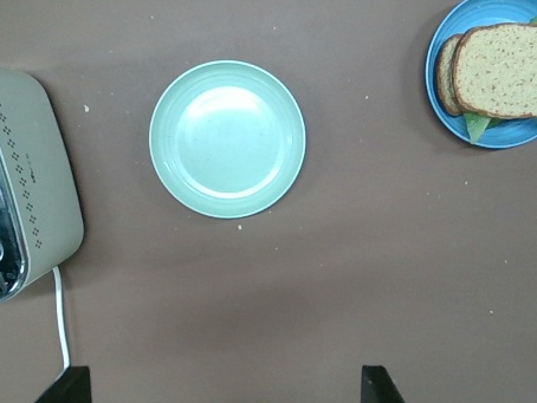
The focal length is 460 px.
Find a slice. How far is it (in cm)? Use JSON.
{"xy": [515, 70], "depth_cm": 54.0}
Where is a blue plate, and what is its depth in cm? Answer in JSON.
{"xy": [498, 5], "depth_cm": 57.8}
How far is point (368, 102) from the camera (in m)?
0.600
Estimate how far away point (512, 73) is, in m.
0.541
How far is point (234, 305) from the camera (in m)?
0.640
